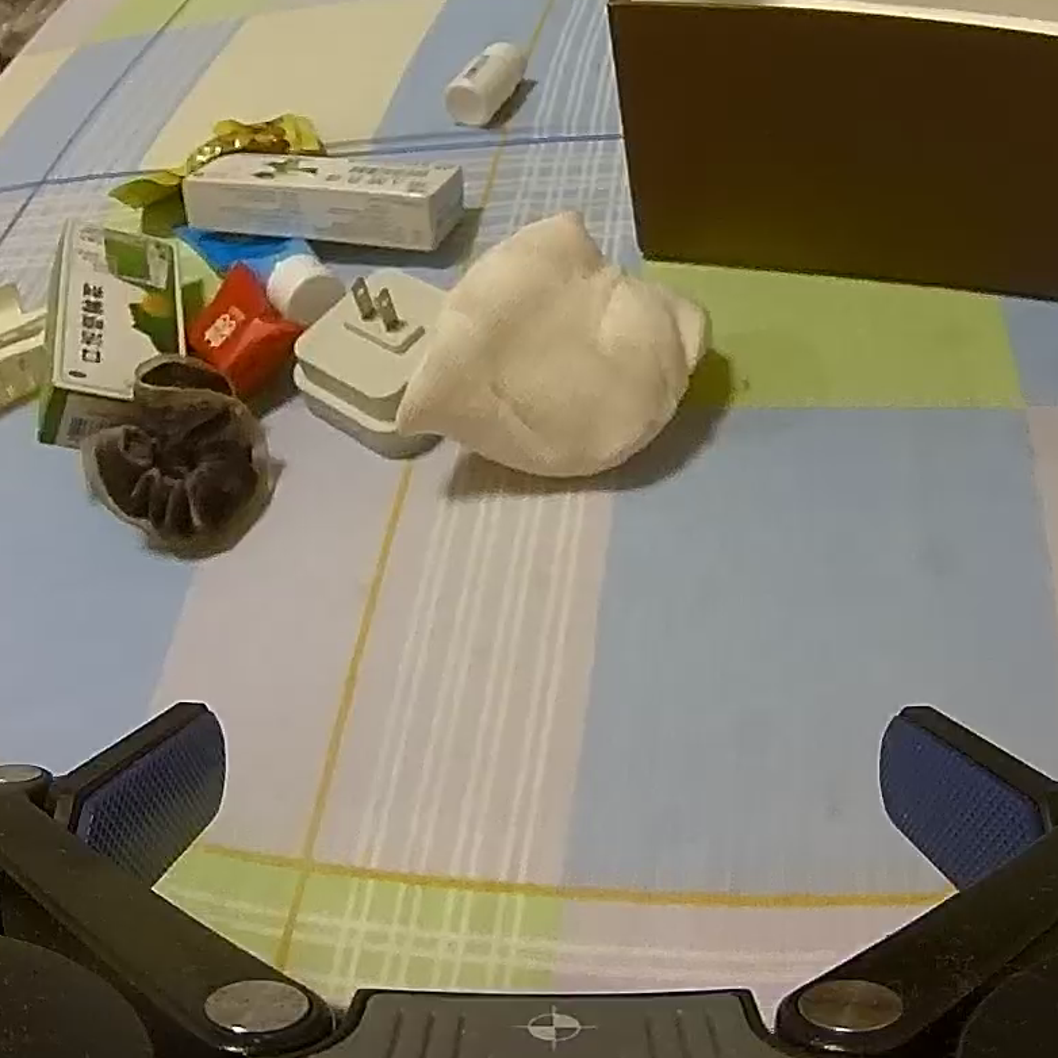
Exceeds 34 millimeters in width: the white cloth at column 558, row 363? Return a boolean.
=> true
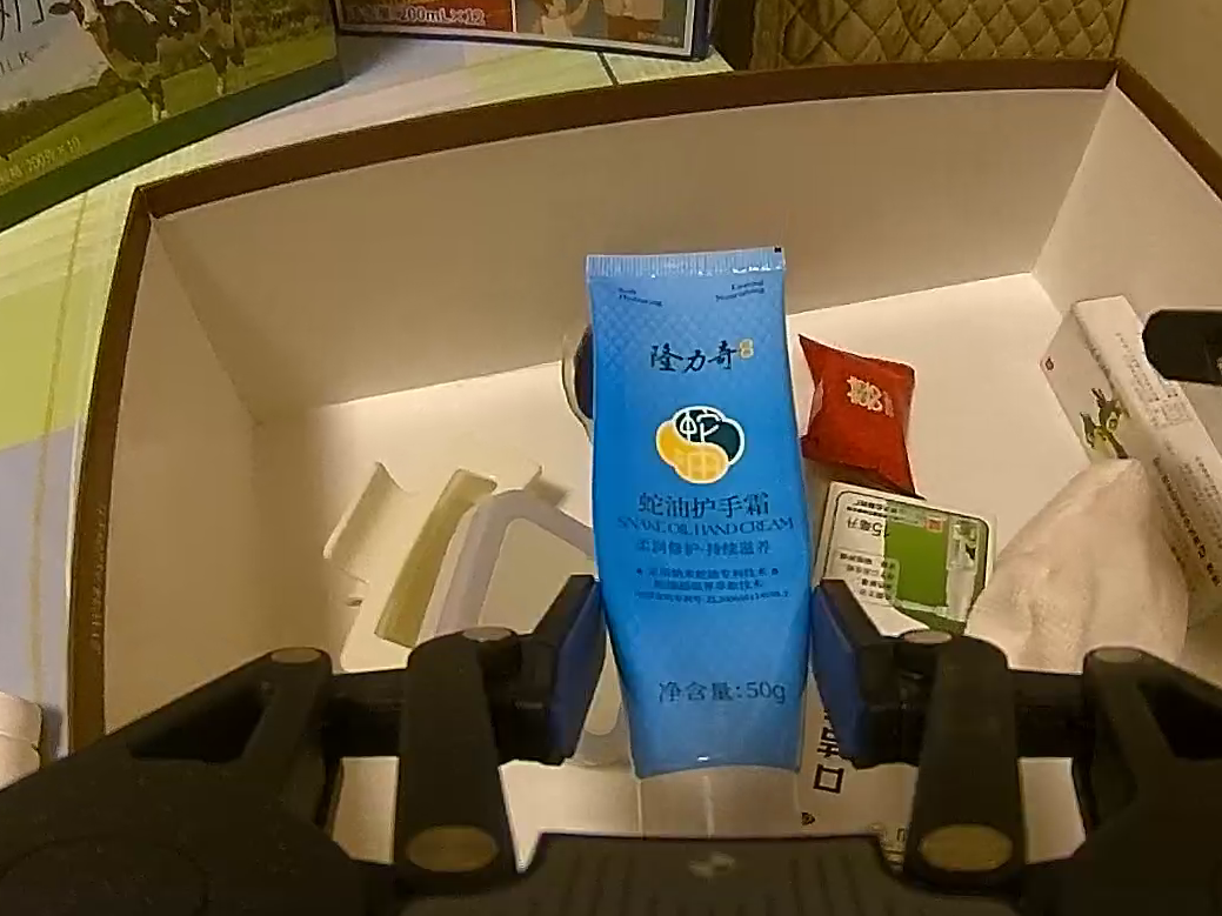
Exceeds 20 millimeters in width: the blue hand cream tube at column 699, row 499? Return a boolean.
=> true
